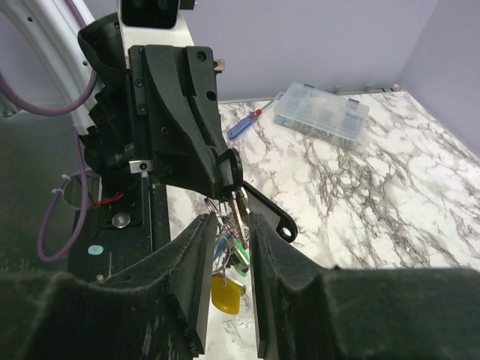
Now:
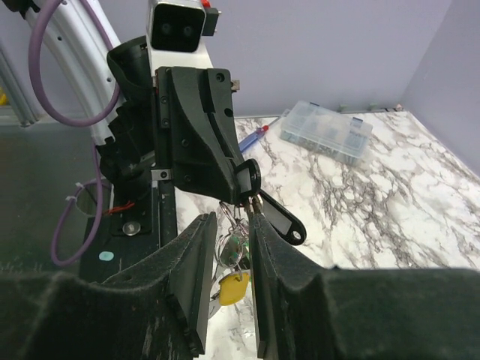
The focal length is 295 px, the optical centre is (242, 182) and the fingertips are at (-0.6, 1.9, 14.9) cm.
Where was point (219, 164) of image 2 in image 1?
[199, 154]
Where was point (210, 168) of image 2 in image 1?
[190, 159]
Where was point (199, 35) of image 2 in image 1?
[176, 8]
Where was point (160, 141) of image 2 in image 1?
[137, 129]
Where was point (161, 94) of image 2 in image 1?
[135, 77]
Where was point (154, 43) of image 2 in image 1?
[125, 19]
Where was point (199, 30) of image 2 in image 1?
[176, 2]
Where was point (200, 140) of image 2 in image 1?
[179, 128]
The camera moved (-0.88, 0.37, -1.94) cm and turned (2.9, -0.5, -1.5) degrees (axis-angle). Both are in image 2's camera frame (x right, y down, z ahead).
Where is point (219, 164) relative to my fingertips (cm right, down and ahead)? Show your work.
In image 1: (199, 154)
Lens distortion: small
Corrected for the turn = (199, 154) rotated by (-2.9, 0.5, 1.5) degrees = (202, 168)
Parallax in x = 202 - 219 = -17 px
Pixels from centre = 202 - 242 = -40 px
Depth = (focal length * move right - pixels from centre * move ahead) / parallax = (295 * (-0.88) - (-40) * (-1.94)) / (-17) = (-259.6 - 77.6) / (-17) = -337.2 / (-17) = 19.8 cm
Right of the camera = (x - centre x) * depth / focal length = (219 - 242) * 19.8 / 295 = -1.5 cm
Down from the camera = (y - centre y) * depth / focal length = (164 - 182) * 19.8 / 295 = -1.2 cm
From the fingertips = (right, down, depth) - fingertips = (-1.5, -1.2, 19.8) - (-0.6, 1.9, 14.9) = (-0.9, -3.1, 4.9) cm
Between the fingers? no
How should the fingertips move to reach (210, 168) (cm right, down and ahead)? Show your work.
In image 1: (190, 159)
Lens distortion: small
Corrected for the turn = (190, 159) rotated by (-2.9, 0.5, 1.5) degrees = (193, 173)
Parallax in x = 193 - 210 = -17 px
Pixels from centre = 193 - 242 = -49 px
Depth = (focal length * move right - pixels from centre * move ahead) / parallax = (295 * (-0.88) - (-49) * (-1.94)) / (-17) = (-259.6 - 95.06) / (-17) = -354.66 / (-17) = 20.9 cm
Right of the camera = (x - centre x) * depth / focal length = (210 - 242) * 20.9 / 295 = -2.3 cm
Down from the camera = (y - centre y) * depth / focal length = (168 - 182) * 20.9 / 295 = -1.0 cm
From the fingertips = (right, down, depth) - fingertips = (-2.3, -1.0, 20.9) - (-0.6, 1.9, 14.9) = (-1.7, -2.9, 6.0) cm
Between the fingers? no
